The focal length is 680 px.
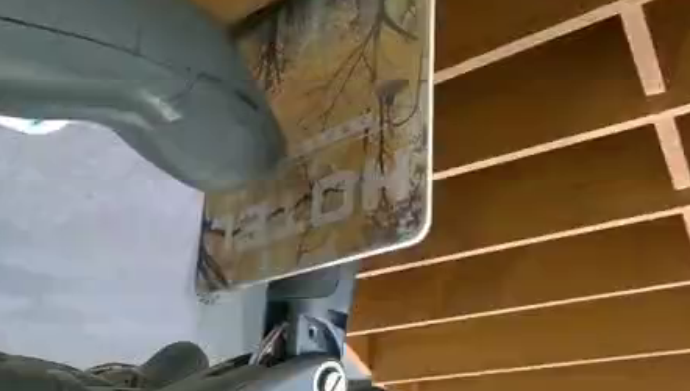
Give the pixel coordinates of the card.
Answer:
[331, 121]

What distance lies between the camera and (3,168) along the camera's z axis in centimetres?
202.3

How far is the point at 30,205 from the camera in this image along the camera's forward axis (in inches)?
90.30

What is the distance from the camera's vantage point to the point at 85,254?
2.77 metres

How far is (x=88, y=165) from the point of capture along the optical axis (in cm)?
202.1

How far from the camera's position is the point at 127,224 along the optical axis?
2471 mm

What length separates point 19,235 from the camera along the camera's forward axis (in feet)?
8.33

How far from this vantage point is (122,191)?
222.0 cm

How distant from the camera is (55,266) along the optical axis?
289.7cm
